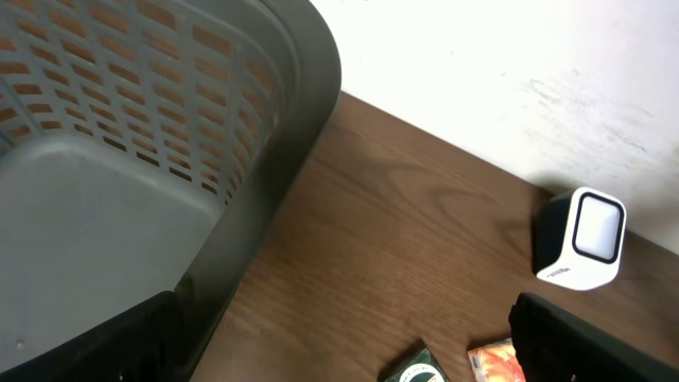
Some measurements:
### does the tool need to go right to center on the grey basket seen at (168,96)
No.

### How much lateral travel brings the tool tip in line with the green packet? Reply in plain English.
The lateral move that lines the hand up with the green packet is 8 cm right.

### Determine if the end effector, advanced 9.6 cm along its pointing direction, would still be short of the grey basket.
Yes.

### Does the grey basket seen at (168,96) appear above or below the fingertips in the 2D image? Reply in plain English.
In the 2D image, the grey basket seen at (168,96) is above the fingertips.

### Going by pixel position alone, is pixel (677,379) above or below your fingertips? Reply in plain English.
In the image, pixel (677,379) is below the fingertips.

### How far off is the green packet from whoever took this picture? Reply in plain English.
The green packet appears at a camera distance of 36 cm.

